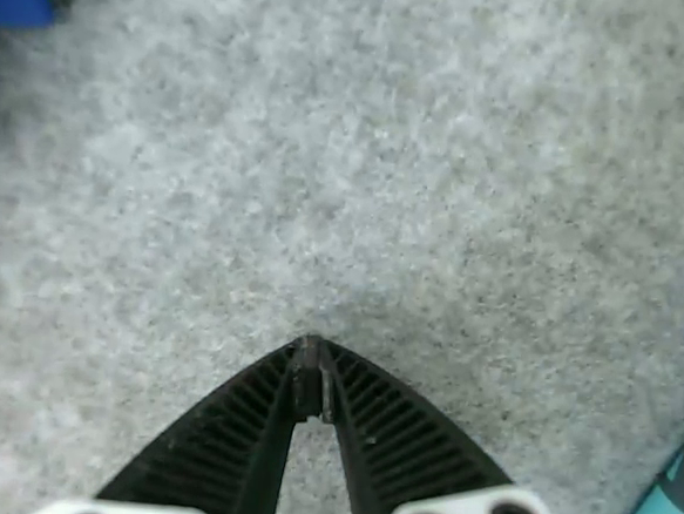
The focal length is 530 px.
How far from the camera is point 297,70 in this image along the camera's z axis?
0.10m

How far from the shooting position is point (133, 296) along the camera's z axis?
11.4cm

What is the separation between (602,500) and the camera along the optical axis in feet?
0.44

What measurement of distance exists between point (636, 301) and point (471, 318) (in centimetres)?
3.8

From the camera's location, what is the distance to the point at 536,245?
0.381ft

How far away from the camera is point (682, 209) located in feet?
0.38

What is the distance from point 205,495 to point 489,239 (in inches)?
2.92

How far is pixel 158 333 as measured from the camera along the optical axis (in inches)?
4.58

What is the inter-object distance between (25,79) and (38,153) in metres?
0.01

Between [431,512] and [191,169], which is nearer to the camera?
[431,512]

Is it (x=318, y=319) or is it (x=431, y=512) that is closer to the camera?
(x=431, y=512)

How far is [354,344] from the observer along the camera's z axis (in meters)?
0.12

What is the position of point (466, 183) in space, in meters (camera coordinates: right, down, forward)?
(0.026, -0.015, 0.111)

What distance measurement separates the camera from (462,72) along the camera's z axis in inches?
4.15

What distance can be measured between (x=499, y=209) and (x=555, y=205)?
1.2 centimetres

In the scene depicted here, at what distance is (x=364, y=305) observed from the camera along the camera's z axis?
118 mm

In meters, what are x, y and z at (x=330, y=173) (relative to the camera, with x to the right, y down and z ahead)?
(-0.002, -0.017, 0.109)

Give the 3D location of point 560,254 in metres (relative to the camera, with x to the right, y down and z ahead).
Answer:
(0.048, -0.001, 0.117)

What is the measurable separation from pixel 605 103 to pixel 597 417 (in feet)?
0.24

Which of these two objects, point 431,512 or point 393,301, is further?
point 393,301

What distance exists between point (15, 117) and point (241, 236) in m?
0.05
